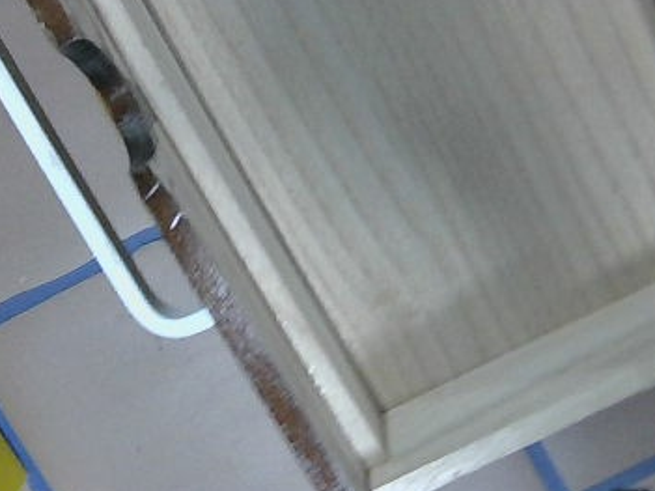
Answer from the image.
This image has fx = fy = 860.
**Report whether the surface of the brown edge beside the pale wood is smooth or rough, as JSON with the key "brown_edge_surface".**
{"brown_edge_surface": "rough"}

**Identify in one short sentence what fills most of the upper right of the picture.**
It is a pale wooden panel with visible grain and a raised wooden border.

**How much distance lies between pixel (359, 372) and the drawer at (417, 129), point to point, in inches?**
3.6

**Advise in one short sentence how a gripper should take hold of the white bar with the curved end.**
Close the fingers around the long straight part of the bar, keeping clear of the rough brown edge next to it.

